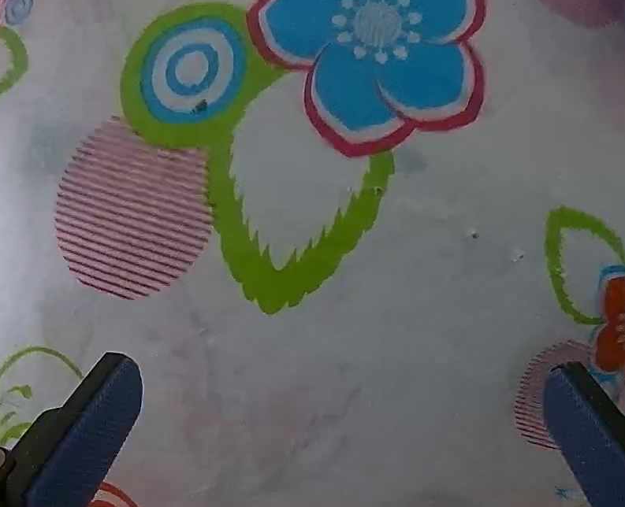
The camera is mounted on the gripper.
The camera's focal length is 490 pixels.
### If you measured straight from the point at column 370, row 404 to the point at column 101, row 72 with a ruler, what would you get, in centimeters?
14.7cm

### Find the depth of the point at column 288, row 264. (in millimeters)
149mm

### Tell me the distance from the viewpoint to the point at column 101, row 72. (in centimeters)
15.6cm

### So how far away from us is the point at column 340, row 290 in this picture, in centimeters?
14.9cm

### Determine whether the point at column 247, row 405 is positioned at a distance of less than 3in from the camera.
no

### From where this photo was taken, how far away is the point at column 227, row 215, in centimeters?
15.1cm

